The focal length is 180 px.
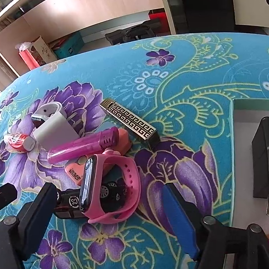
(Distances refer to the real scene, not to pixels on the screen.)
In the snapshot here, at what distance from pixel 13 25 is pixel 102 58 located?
4.672 feet

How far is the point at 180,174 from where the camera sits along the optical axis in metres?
0.149

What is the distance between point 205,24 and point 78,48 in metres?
1.139

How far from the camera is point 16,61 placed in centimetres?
110.5

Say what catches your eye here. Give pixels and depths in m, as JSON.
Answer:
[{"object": "orange eraser", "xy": [75, 170], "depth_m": 0.156}, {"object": "pink watch", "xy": [105, 186], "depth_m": 0.129}, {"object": "small black toy car", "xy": [71, 202], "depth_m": 0.129}, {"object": "floral blanket", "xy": [180, 77], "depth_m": 0.209}]

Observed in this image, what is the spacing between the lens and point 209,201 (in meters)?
0.127

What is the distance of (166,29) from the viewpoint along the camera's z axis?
1.131m

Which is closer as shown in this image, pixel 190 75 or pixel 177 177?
pixel 177 177

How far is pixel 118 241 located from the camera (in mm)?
126

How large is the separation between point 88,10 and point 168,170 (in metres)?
1.424

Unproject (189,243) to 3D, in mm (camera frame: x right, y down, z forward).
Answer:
(28, 50, 68)

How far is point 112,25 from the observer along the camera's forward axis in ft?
4.459

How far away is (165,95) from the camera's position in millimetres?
201

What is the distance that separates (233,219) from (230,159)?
0.054 m

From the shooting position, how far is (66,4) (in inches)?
40.82

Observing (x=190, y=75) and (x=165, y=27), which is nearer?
(x=190, y=75)

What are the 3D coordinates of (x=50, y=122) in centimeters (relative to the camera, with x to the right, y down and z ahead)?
(-9.5, -1.4, 18.3)

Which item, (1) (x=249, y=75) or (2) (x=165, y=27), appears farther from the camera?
(2) (x=165, y=27)
